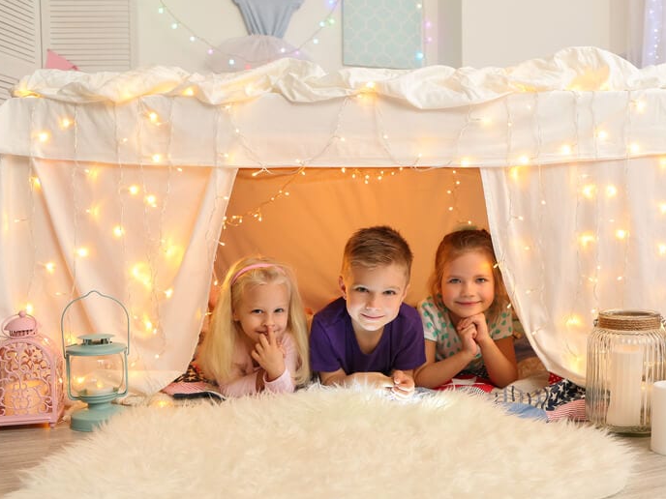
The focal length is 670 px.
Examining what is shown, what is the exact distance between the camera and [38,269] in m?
1.85

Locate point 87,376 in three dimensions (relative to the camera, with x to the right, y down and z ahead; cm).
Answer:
(-65, 34, 183)

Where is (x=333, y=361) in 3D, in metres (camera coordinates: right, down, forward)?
(0.00, 0.32, 1.90)

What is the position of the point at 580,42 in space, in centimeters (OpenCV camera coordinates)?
(164, -137, 439)

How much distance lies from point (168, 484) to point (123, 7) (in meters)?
3.74

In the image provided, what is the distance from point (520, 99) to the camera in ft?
5.77

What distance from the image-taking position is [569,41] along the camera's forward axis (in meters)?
4.39

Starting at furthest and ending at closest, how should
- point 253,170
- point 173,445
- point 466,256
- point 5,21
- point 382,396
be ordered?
point 5,21
point 253,170
point 466,256
point 382,396
point 173,445

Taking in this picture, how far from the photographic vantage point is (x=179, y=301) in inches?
72.3

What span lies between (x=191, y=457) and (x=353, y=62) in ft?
11.9

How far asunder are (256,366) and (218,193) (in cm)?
52

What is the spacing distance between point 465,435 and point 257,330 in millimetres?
715

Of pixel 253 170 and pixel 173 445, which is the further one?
pixel 253 170

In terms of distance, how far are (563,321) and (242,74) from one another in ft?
3.55

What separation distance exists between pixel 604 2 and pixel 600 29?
18cm

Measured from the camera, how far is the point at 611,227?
1790mm

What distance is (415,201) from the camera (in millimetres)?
2594

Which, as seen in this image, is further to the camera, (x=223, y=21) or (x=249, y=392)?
(x=223, y=21)

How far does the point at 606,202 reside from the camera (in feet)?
5.86

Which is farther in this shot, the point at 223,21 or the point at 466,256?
the point at 223,21

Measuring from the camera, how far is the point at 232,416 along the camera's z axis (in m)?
1.54

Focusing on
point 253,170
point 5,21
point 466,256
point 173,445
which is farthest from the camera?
point 5,21

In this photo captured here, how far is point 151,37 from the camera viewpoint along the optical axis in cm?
432
